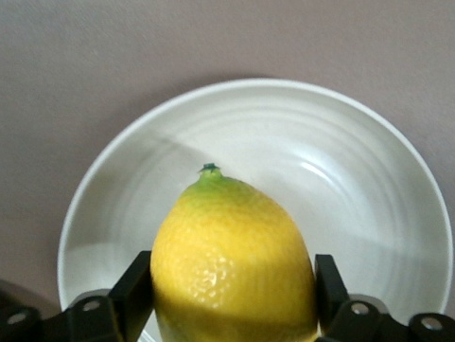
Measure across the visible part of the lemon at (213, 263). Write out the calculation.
Actual size ≈ 5.9 cm
Endpoints: (150, 263), (310, 263)
Size in the image = 310 - 150 = 160 px
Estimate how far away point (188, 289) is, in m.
0.118
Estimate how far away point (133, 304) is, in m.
0.129
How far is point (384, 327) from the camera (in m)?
0.107
